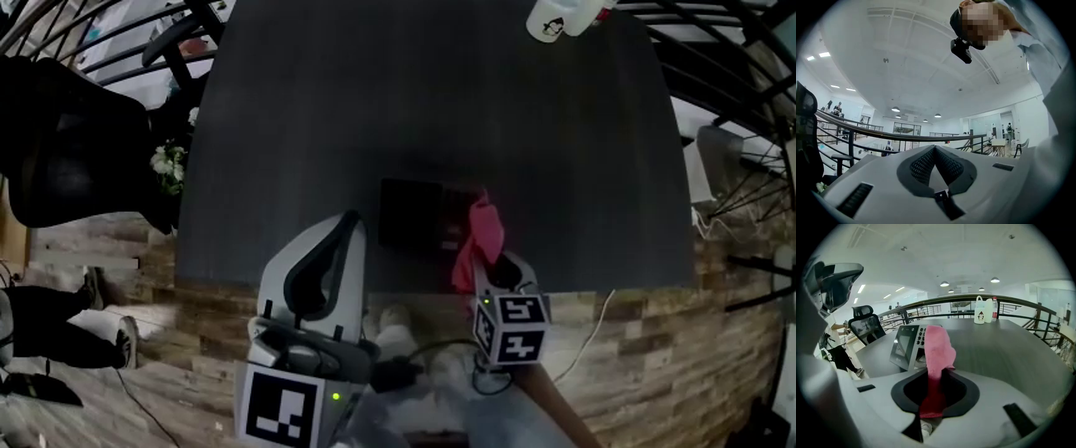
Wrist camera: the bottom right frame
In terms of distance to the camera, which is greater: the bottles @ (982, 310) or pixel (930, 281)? Pixel (930, 281)
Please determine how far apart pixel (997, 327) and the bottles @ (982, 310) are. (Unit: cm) 16.9 cm
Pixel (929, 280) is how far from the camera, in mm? 3992 mm
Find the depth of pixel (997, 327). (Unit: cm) 37.0 cm
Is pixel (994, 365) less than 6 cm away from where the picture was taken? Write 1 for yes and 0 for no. 0
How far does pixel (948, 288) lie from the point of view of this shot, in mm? 5404 mm
